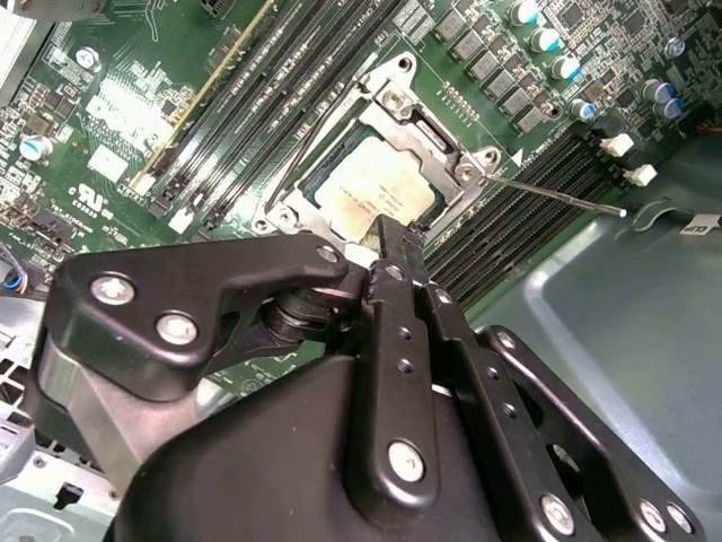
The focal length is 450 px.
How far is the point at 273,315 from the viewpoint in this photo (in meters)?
0.11

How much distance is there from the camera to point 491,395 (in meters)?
0.09

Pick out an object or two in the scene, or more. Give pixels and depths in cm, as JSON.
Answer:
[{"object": "thin metal locking lever", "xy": [564, 194], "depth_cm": 20.0}]

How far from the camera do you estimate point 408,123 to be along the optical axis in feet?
0.61

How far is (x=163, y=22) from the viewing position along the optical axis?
0.17 m

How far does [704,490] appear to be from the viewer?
12.7cm

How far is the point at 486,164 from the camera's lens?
20.1 cm

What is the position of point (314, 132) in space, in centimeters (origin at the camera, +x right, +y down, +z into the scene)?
(-1.9, -5.8, 19.0)

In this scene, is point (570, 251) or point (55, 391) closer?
point (55, 391)

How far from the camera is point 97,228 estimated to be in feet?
0.68

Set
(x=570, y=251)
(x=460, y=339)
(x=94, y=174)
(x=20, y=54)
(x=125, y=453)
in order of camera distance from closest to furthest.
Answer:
(x=125, y=453) < (x=460, y=339) < (x=20, y=54) < (x=94, y=174) < (x=570, y=251)

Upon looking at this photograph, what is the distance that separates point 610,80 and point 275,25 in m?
0.14

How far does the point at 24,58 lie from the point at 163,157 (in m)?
0.06

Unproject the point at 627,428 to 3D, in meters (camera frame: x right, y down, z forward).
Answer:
(0.092, 0.055, 0.152)

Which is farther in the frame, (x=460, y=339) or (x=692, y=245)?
(x=692, y=245)

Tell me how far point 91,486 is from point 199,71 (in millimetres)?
173

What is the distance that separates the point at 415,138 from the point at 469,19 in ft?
0.16

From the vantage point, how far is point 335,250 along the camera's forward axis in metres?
0.12
